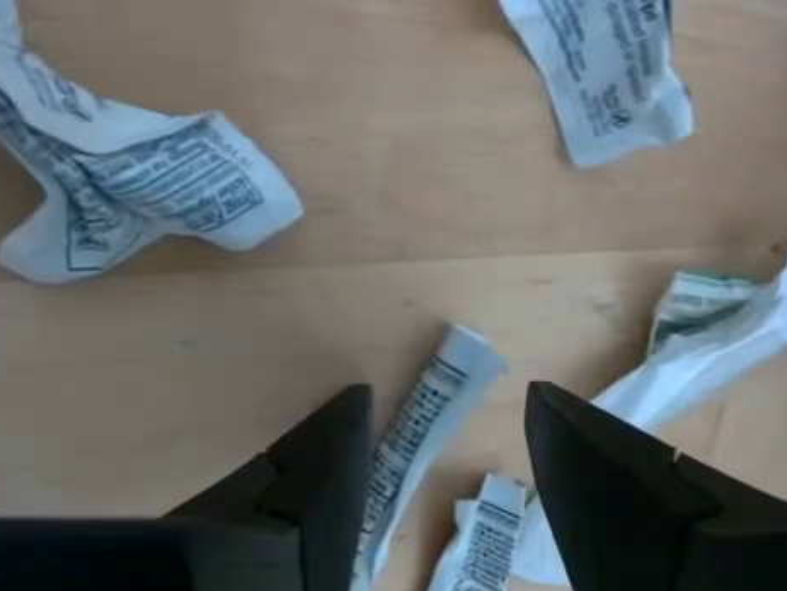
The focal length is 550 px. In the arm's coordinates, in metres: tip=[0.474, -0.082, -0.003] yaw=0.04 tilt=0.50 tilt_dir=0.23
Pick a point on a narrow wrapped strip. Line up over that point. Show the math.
Narrow wrapped strip: at (423, 418)
Spot straight below the gripper: (445, 402)
Error right in the image: about -0.006 m
Error up in the image: about -0.002 m
Image right, in the arm's axes = (cos(yaw), sin(yaw)) = (cos(0.04), sin(0.04)) = (0.999, 0.040)
Image up, in the arm's axes = (-sin(yaw), cos(yaw)) = (-0.040, 0.999)
Move = error right * image right + error up * image up = -0.006 * (0.999, 0.040) + (-0.002) * (-0.040, 0.999) = (-0.006, -0.002) m
New position = tip + move = (0.474, -0.082) + (-0.006, -0.002) = (0.468, -0.084) m
Length of the move = sqrt((-0.006)^2 + (-0.002)^2) = 0.006 m
Lined up already (within 0.02 m)? 0.006 < 0.02, so yes
